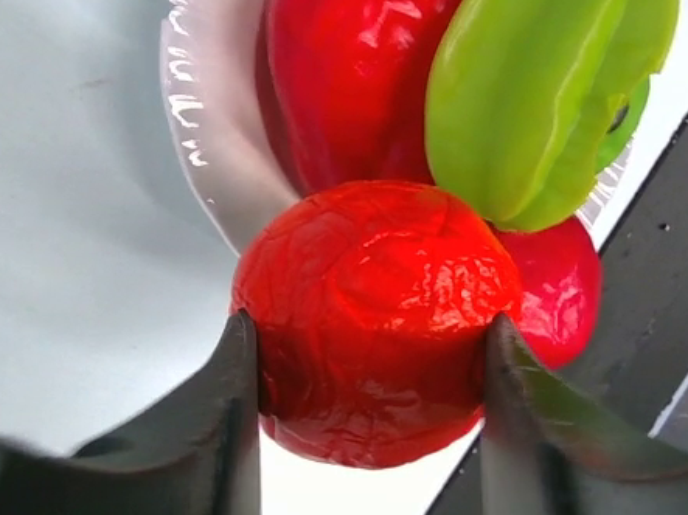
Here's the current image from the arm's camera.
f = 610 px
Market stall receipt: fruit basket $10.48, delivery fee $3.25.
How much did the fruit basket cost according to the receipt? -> $10.48
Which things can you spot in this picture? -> red and green produce, a clear dish, gripper fingers
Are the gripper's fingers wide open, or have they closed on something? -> closed on something
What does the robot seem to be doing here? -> picking up or placing an item
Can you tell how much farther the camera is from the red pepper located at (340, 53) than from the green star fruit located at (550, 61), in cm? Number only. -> 2.3
